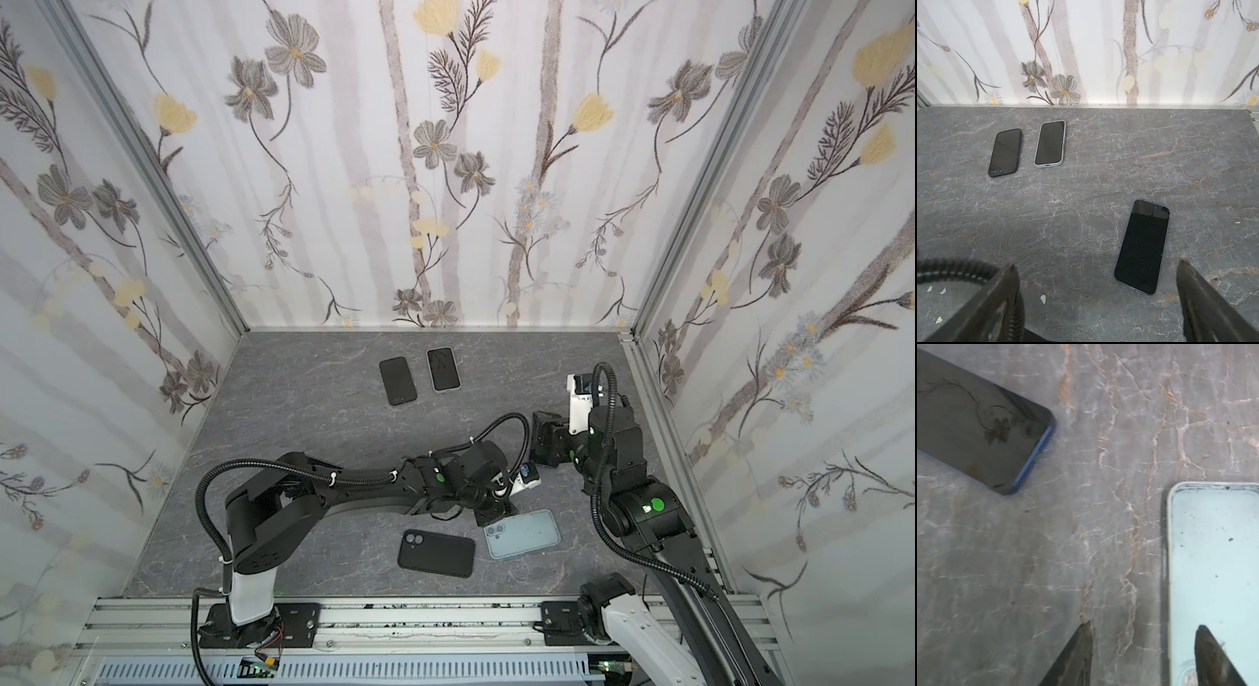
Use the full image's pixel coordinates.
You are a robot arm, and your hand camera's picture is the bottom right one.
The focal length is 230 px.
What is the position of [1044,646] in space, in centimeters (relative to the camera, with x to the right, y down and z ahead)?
(-2.5, 7.6, 15.6)

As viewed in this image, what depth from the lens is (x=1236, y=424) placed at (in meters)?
0.153

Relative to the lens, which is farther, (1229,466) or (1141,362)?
(1141,362)

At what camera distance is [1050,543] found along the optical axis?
0.169 m

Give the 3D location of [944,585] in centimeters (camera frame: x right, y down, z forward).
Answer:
(-9.0, 4.3, 18.1)

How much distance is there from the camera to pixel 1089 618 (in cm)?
15.2

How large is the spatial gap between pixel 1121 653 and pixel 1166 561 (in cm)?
6.0

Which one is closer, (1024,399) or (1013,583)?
(1013,583)

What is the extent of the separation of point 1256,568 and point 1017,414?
0.665ft

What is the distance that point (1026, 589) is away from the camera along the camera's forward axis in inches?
6.56

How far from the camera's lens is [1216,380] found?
165mm

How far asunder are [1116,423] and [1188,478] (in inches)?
2.78

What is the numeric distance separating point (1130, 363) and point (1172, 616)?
0.190 meters

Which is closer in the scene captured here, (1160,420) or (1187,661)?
(1187,661)

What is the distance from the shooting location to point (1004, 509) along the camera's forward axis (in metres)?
0.184

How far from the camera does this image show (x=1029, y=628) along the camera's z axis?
0.527 ft

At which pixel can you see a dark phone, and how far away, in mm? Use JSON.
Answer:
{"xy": [954, 420], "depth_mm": 203}

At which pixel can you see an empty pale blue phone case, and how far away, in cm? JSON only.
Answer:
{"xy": [1226, 571], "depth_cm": 13.4}

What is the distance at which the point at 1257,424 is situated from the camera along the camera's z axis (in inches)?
5.89
